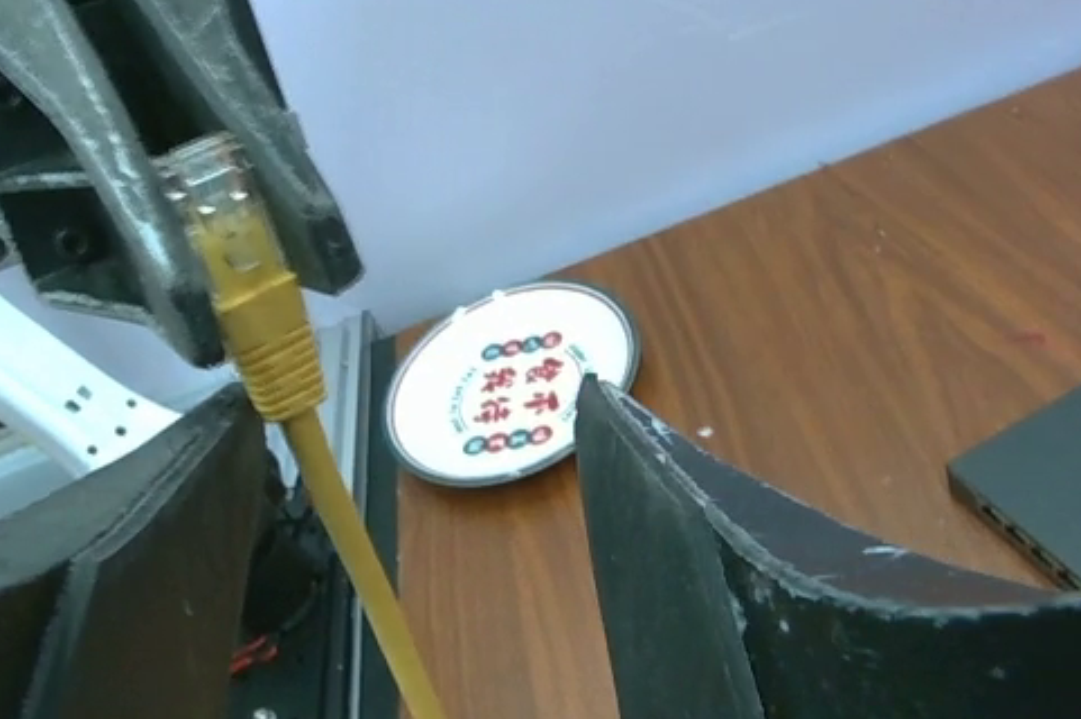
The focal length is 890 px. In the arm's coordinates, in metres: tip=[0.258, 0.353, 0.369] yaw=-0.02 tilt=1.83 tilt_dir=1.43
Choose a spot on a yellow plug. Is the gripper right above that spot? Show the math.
Yellow plug: pixel (257, 295)
Spot straight below the gripper: (418, 394)
Gap right in the image ≈ -0.006 m
Gap up in the image ≈ -0.019 m (measured in the arm's xy plane; from this camera angle, the point appears above the landing spot)
Image right, in the arm's axes = (cos(yaw), sin(yaw)) = (cos(-0.02), sin(-0.02)) = (1.000, -0.020)
Image up, in the arm's axes = (-sin(yaw), cos(yaw)) = (0.020, 1.000)
Move = gap right * image right + gap up * image up = -0.006 * (1.000, -0.020) + (-0.019) * (0.020, 1.000) = (-0.006, -0.019) m
Goal = tip + move = (0.258, 0.353) + (-0.006, -0.019) = (0.252, 0.334) m
Length of the move = sqrt((-0.006)^2 + (-0.019)^2) = 0.01992 m
Lined up (within 0.02 m)? 0.01992 < 0.02, so yes
